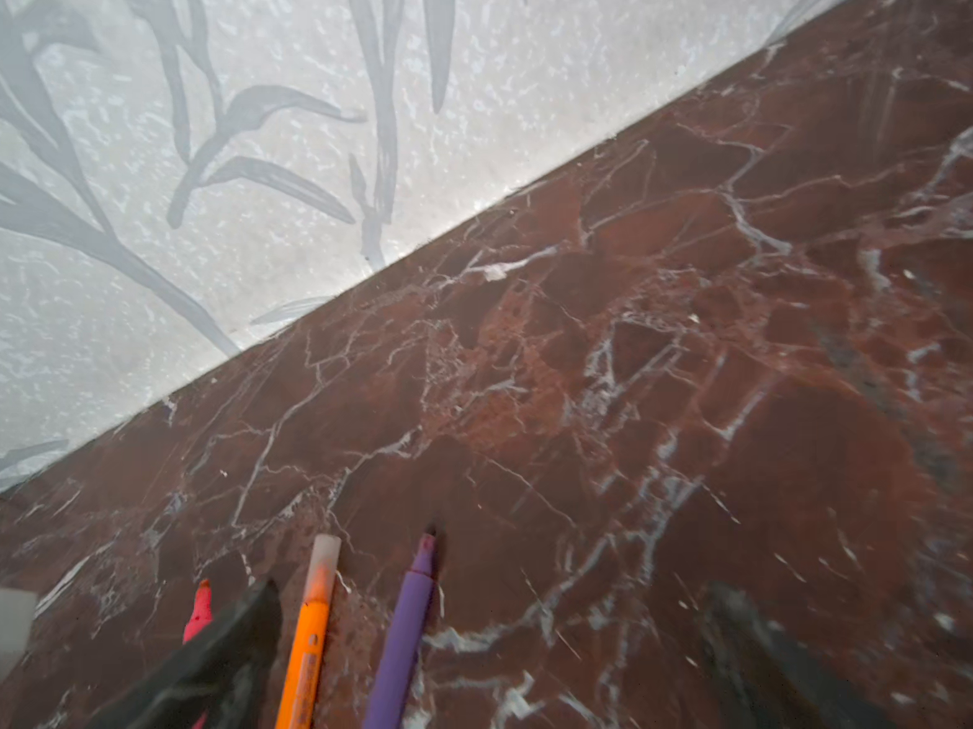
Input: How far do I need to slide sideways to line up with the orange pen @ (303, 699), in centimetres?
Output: Left: 8.7 cm.
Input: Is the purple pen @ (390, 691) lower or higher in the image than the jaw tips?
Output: Lower.
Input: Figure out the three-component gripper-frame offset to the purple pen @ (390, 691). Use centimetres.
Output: Left: 4.1 cm, then down: 12.4 cm, then forward: 4.5 cm.
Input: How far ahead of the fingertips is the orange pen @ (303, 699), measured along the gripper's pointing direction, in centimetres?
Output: 5.2 cm.
